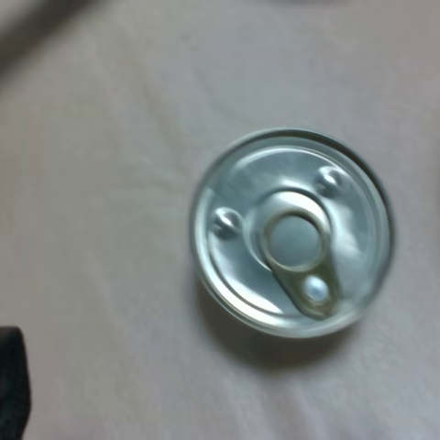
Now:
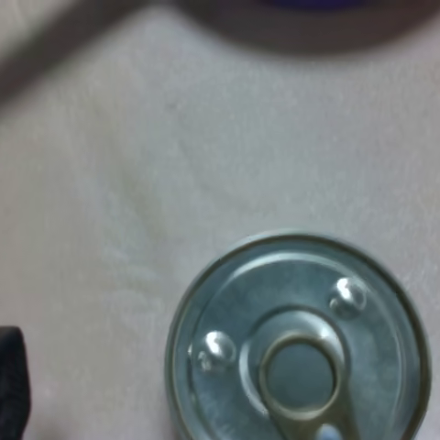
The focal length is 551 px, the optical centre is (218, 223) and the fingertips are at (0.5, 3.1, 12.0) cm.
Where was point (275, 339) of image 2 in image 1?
[273, 213]
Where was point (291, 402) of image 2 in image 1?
[286, 260]
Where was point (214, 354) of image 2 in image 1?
[226, 224]
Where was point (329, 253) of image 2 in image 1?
[316, 146]
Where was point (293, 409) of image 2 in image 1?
[288, 264]
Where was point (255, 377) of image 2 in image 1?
[257, 241]
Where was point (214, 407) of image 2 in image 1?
[226, 262]
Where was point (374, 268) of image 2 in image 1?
[352, 158]
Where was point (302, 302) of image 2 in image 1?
[294, 184]
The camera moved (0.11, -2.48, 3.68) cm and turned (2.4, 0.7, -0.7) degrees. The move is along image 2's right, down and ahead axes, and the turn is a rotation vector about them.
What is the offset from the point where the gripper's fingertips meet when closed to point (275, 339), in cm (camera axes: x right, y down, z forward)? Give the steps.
In image 1: (273, 213)
Lens distortion: small
Without the rotation = (273, 213) rotated by (-2.4, -0.7, 0.7) degrees = (266, 237)
Parallax in y = 237 - 339 = -102 px
Pixels from centre = 237 - 223 = 14 px
Depth = (focal length * move down - pixels from centre * move ahead) / parallax = (551 * (-2.48) - 14 * 3.68) / (-102) = (-1366.48 - 51.52) / (-102) = -1418 / (-102) = 13.9 cm
Right of the camera = (x - centre x) * depth / focal length = (275 - 218) * 13.9 / 551 = 1.4 cm
Down from the camera = (y - centre y) * depth / focal length = (339 - 223) * 13.9 / 551 = 2.9 cm
Offset = (right, down, depth) - fingertips = (1.4, 2.9, 13.9) - (0.5, 3.1, 12.0) = (0.9, -0.2, 1.9) cm
Between the fingers? no
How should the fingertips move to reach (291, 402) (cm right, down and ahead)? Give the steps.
In image 1: (286, 260)
Lens distortion: small
Without the rotation = (286, 260) rotated by (-2.4, -0.7, 0.7) degrees = (279, 284)
Parallax in y = 284 - 402 = -118 px
Pixels from centre = 284 - 223 = 61 px
Depth = (focal length * move down - pixels from centre * move ahead) / parallax = (551 * (-2.48) - 61 * 3.68) / (-118) = (-1366.48 - 224.48) / (-118) = -1590.96 / (-118) = 13.5 cm
Right of the camera = (x - centre x) * depth / focal length = (291 - 218) * 13.5 / 551 = 1.8 cm
Down from the camera = (y - centre y) * depth / focal length = (402 - 223) * 13.5 / 551 = 4.4 cm
Offset = (right, down, depth) - fingertips = (1.8, 4.4, 13.5) - (0.5, 3.1, 12.0) = (1.3, 1.3, 1.5) cm
Between the fingers? maybe
